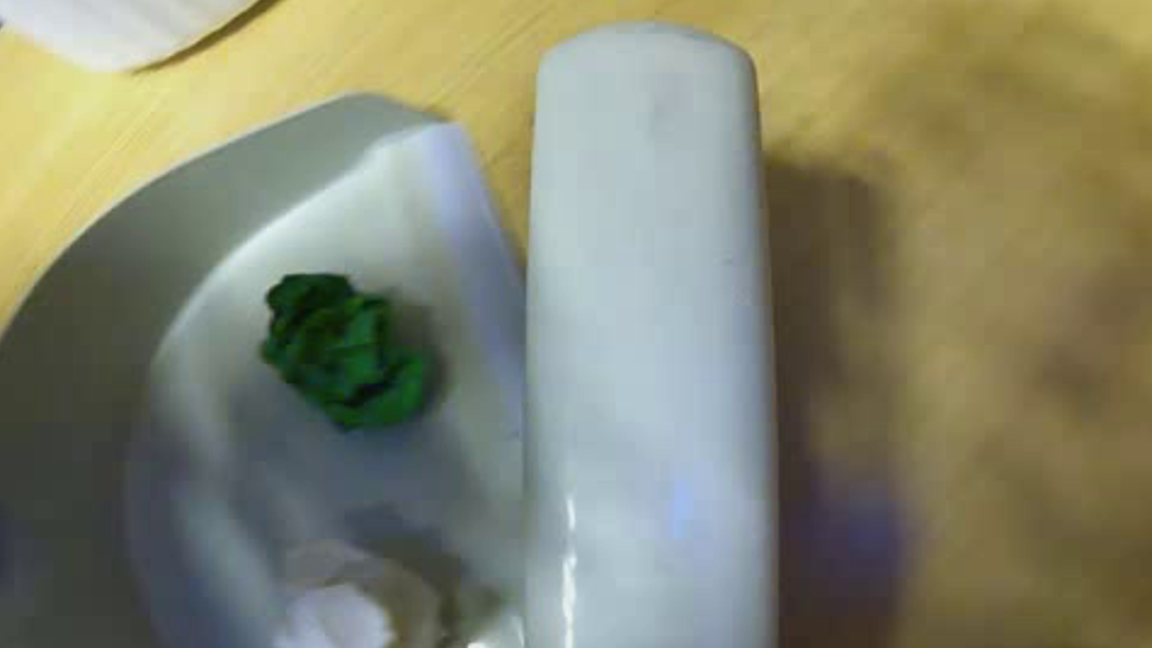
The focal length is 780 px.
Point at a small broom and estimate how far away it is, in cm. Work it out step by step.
Pixel: (646, 413)
Edges: (527, 631), (774, 631)
Apparent size = 774 - 527 = 247 px
Actual size ≈ 3.6 cm
Distance = focal length × actual size / apparent size = 780 × 3.6 / 247 = 11.4 cm
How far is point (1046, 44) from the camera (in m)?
0.196
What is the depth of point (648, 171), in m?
0.113
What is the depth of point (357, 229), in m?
0.230
